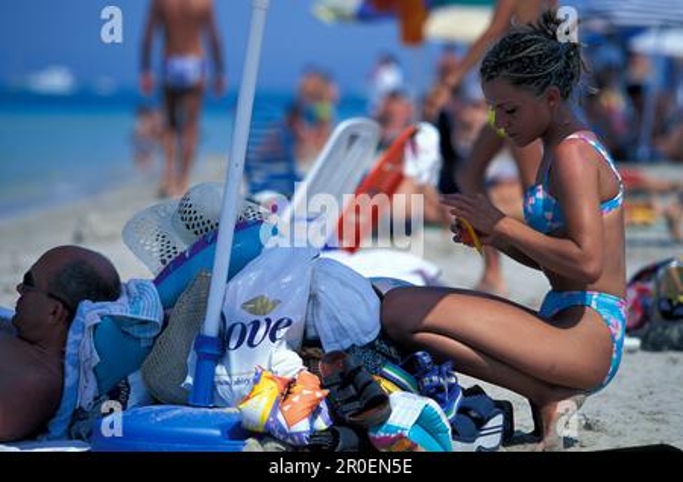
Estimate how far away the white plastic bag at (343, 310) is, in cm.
567.2
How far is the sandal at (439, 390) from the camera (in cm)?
556.6
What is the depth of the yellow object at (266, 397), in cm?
516.4
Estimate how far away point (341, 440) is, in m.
5.172
